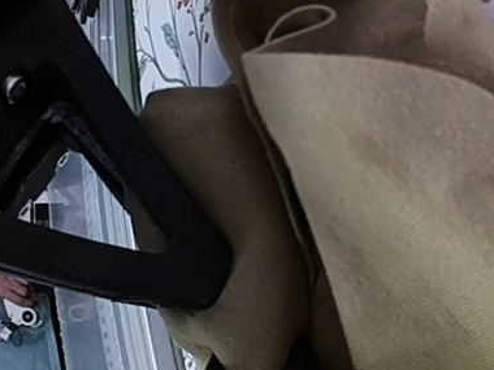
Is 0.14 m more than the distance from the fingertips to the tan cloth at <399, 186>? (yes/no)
yes

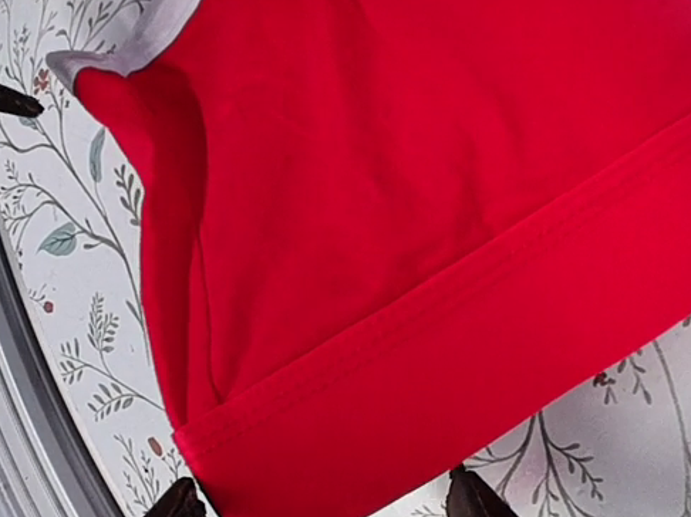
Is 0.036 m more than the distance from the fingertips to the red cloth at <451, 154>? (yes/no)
no

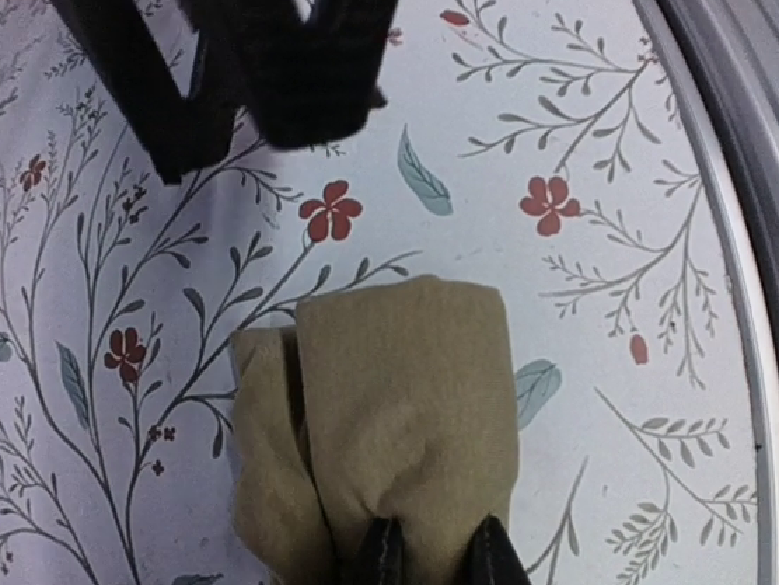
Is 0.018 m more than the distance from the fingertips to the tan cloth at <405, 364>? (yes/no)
no

